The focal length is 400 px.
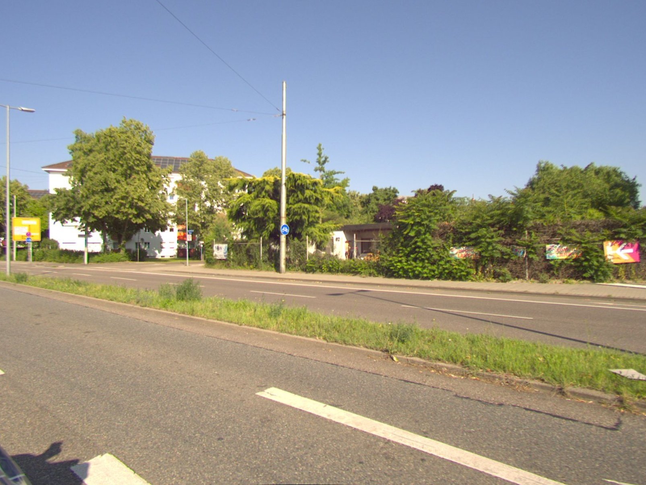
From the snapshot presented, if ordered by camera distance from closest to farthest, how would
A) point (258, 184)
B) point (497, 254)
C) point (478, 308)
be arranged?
point (478, 308), point (497, 254), point (258, 184)

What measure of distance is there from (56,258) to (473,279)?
49.4 m

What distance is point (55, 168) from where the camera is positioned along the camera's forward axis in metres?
60.8

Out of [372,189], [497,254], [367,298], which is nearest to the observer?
[367,298]

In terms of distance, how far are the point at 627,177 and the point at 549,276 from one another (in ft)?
121

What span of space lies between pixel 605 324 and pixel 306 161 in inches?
1422

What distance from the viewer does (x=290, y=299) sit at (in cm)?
1133

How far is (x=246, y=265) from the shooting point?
1026 inches

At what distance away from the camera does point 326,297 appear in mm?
12050

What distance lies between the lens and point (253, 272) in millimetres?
24083

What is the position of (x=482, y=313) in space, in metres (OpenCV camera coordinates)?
(3.45, 1.50, 8.92)

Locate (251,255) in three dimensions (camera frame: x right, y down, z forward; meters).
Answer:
(-4.89, 0.84, 27.35)

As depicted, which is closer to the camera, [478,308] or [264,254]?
[478,308]

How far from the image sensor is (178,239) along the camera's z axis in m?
65.9

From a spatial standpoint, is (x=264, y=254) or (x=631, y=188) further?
(x=631, y=188)

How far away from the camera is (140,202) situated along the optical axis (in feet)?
132

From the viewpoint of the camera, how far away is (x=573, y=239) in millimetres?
16494

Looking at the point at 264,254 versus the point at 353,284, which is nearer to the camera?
the point at 353,284

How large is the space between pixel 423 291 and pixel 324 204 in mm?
12853

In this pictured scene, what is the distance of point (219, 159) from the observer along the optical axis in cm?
5423

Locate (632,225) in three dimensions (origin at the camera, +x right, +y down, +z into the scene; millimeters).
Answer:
(11692, -631, 15827)

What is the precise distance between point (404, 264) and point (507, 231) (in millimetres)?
4490

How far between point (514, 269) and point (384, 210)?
124 ft
